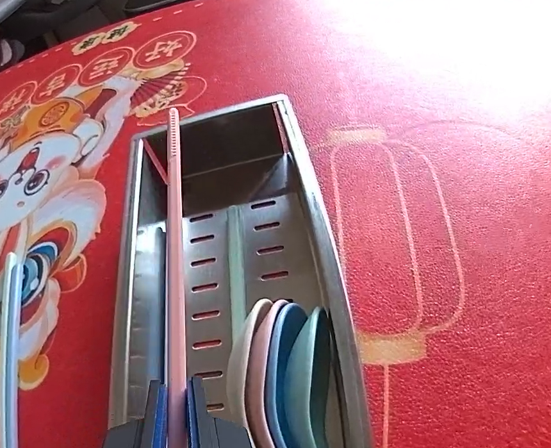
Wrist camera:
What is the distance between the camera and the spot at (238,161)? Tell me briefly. The depth of the spot at (238,161) is 9.9in.
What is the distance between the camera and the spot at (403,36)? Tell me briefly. The depth of the spot at (403,36) is 13.0in.
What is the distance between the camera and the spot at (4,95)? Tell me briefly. The depth of the spot at (4,95) is 17.4in.
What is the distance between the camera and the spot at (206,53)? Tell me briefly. The depth of the spot at (206,53) is 14.2in.
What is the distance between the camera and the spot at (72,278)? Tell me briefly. The depth of the spot at (72,278) is 8.8in.
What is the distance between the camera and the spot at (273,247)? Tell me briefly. The depth of the spot at (273,247) is 8.3in.
